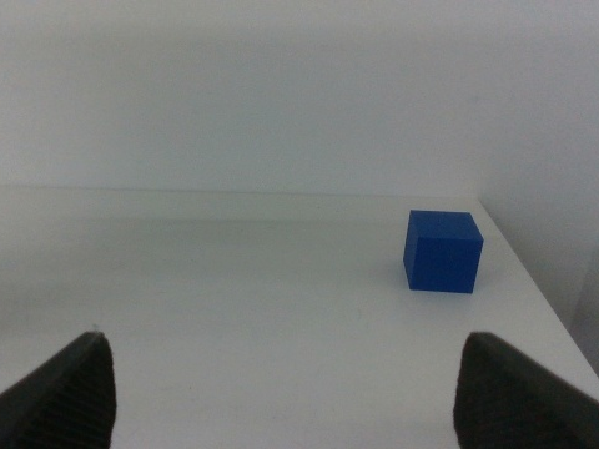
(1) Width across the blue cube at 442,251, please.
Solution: About 59 millimetres
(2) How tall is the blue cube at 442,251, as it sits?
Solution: About 54 millimetres
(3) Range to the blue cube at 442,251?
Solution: About 456 millimetres
